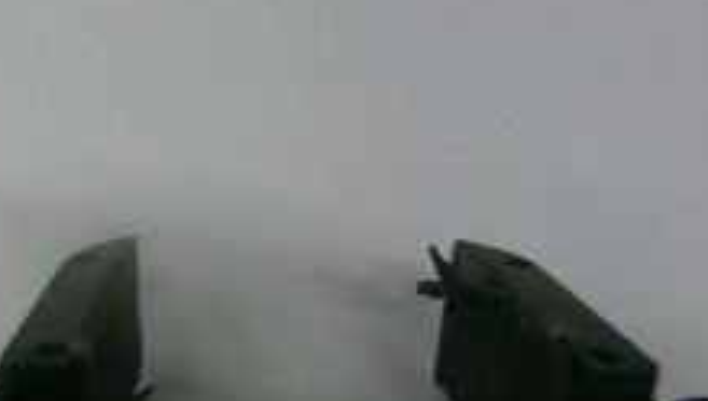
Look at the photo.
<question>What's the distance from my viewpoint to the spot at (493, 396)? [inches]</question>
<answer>3 inches</answer>
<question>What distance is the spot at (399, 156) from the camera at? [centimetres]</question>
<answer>15 centimetres</answer>
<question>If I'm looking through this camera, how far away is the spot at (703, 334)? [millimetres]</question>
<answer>141 millimetres</answer>
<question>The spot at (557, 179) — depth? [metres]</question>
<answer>0.16 metres</answer>
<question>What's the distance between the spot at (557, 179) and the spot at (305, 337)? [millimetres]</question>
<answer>66 millimetres</answer>
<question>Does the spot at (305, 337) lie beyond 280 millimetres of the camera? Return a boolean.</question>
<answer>false</answer>
